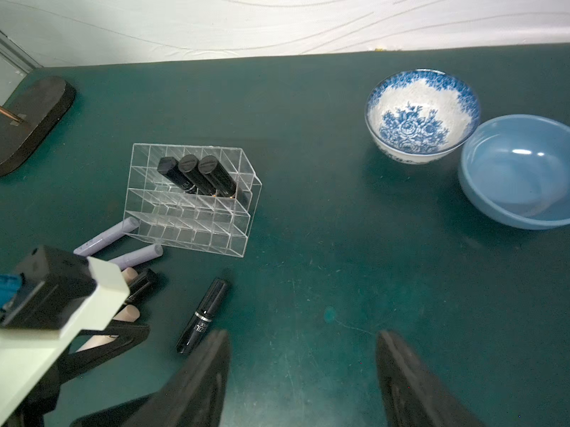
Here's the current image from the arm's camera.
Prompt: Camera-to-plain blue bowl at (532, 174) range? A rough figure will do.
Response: Approximately 10 in.

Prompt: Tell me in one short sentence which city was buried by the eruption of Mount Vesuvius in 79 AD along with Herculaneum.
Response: Pompeii was buried by the eruption along with Herculaneum.

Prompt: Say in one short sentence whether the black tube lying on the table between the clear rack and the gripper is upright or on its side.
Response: The black tube is lying on its side.

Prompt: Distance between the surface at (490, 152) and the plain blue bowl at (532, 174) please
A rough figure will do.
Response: Close to 2 in.

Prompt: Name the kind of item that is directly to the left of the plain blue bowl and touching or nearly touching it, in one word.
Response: Bowl

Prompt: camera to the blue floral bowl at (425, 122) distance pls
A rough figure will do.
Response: Somewhere near 12 in.

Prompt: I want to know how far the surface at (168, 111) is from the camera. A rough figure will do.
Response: The surface at (168, 111) sits about 17 in away.

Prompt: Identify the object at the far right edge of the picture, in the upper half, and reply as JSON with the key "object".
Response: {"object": "plain blue bowl"}

